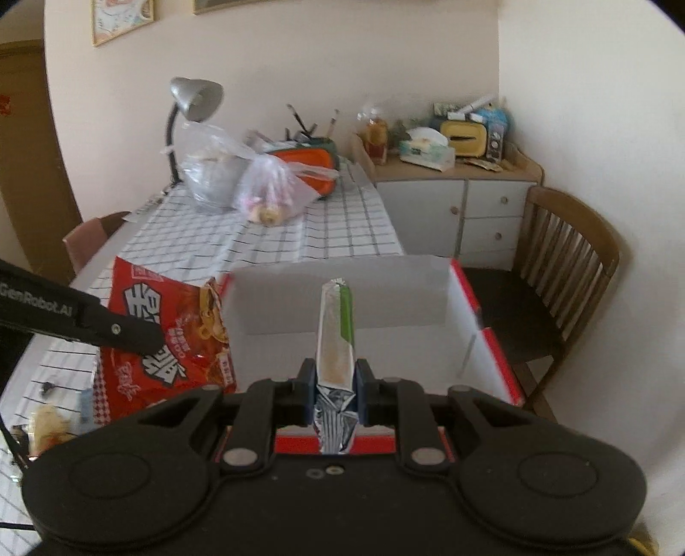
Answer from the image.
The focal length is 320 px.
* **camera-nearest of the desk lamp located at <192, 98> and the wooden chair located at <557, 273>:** the desk lamp
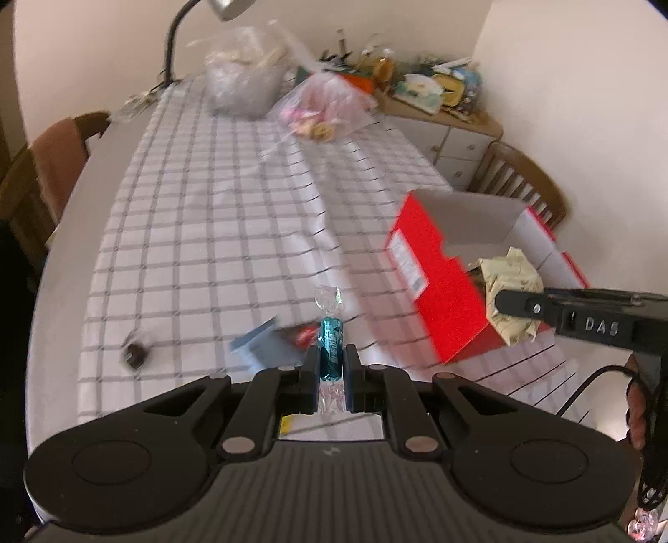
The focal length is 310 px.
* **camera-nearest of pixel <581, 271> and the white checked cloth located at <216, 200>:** the white checked cloth located at <216, 200>
